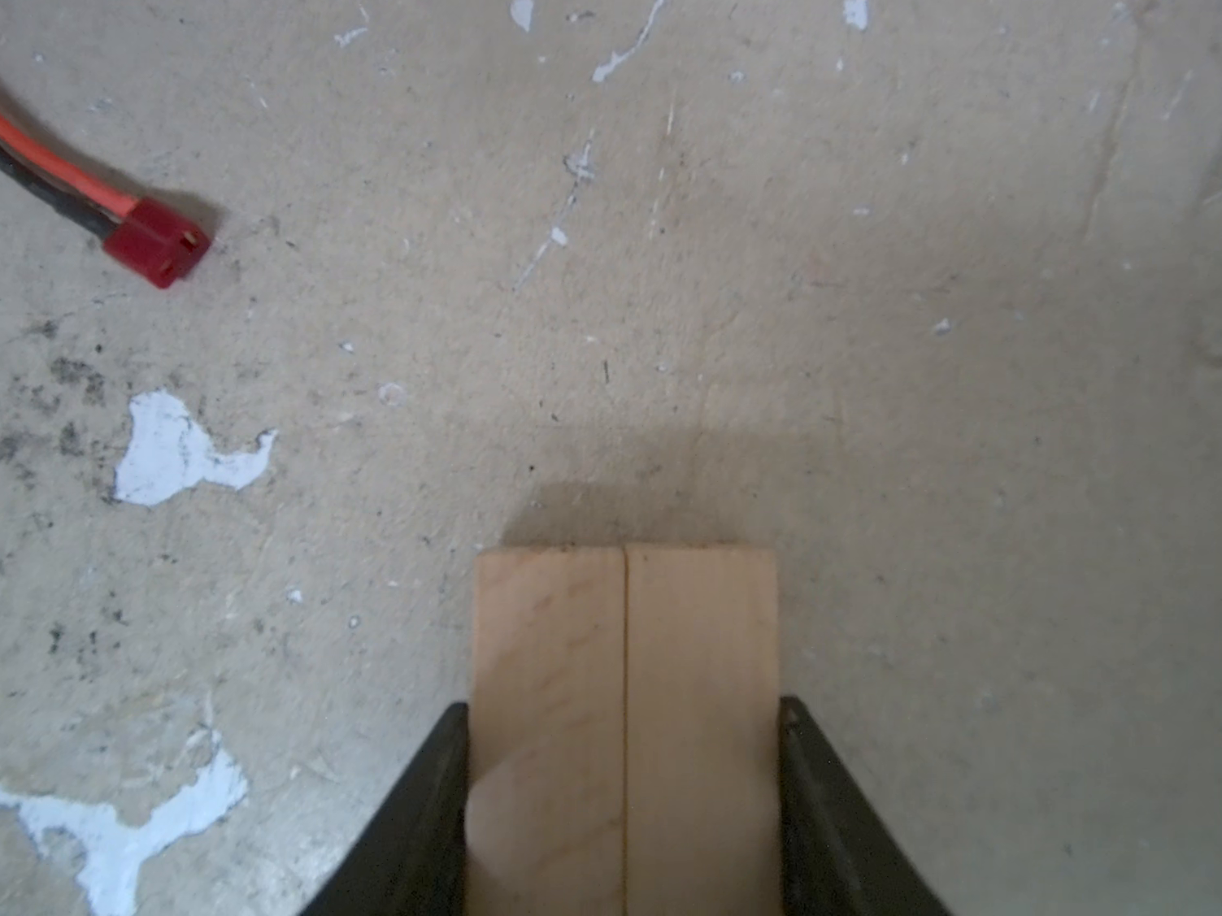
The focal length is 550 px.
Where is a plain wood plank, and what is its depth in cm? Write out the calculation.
Pixel: (699, 592)
Edges: (626, 730), (776, 729)
Apparent size = sqrt((776 - 626)^2 + (730 - 729)^2) = 150 px
Physical size: about 2.3 cm
Depth = focal length * physical size / apparent size = 550 * 2.3 / 150 = 8.4 cm
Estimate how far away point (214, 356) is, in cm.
11.0
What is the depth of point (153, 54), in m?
0.117
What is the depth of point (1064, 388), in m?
0.108
